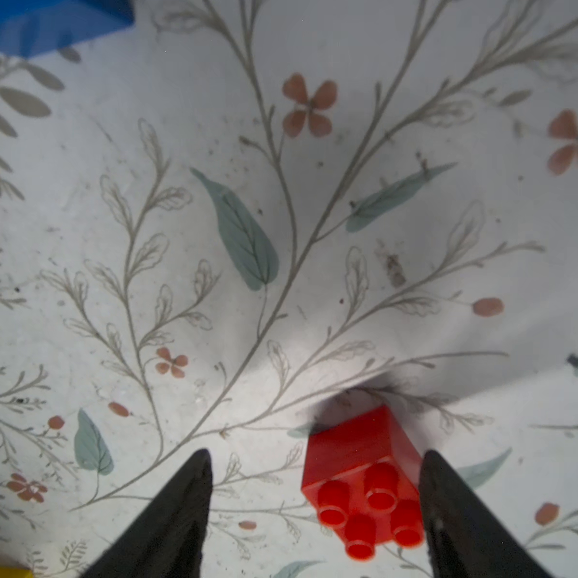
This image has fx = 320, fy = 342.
The horizontal offset in the image from the tool tip to the glossy four-studded red brick seen at x=363, y=480 is 0.013m to the right.
